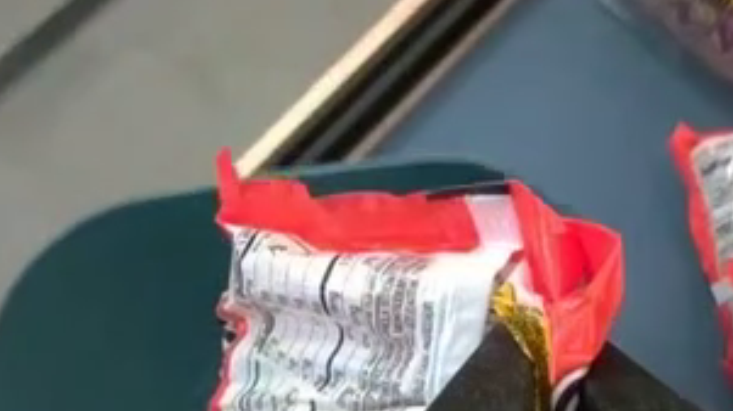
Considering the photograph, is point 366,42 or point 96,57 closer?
point 366,42

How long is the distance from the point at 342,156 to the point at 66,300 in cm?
15.5

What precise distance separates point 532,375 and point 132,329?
225 mm

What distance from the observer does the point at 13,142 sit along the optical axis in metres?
1.55

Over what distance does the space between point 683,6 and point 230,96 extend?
1219 mm

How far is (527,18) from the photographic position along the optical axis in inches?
15.28

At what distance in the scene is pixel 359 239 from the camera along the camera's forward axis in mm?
128

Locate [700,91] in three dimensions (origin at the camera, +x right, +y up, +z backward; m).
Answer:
(0.155, 0.053, -0.350)

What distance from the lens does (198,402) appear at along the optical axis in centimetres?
32.4

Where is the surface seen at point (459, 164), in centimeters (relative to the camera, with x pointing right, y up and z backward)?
(2.8, 1.2, -23.6)

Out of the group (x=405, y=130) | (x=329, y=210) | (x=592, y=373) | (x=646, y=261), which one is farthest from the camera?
(x=405, y=130)

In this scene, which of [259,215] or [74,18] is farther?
[74,18]

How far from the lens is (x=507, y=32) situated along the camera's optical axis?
38.8 centimetres

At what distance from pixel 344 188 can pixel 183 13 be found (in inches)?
55.25

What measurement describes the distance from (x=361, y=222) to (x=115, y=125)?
1.46 m

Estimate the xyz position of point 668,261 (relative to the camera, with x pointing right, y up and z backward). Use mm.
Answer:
(130, -24, -325)

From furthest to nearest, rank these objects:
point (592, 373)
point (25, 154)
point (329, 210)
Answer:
1. point (25, 154)
2. point (329, 210)
3. point (592, 373)

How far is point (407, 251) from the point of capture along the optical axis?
12.2 cm

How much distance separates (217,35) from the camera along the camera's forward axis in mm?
1525

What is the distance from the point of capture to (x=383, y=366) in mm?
116

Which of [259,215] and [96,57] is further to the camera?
[96,57]

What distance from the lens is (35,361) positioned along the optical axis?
0.26 meters

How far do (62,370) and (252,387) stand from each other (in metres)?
0.16
